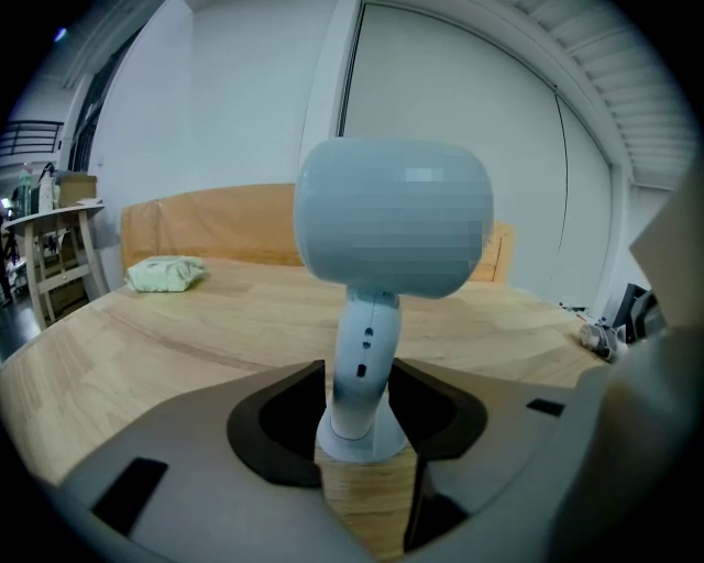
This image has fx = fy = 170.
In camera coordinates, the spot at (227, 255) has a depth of 52.4 centimetres.
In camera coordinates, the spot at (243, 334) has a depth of 18.9 centimetres.
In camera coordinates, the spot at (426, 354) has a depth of 19.3 centimetres.
